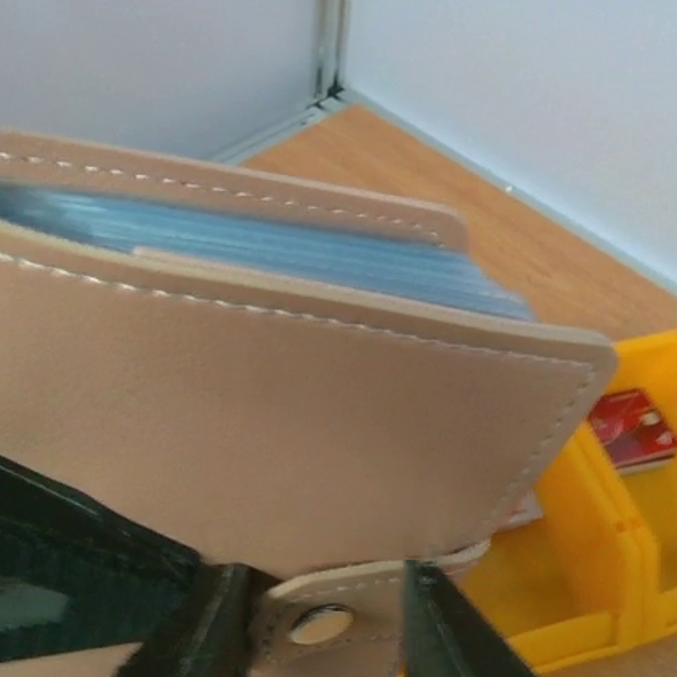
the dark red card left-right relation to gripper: Right
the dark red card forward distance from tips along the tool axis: 31.4 centimeters
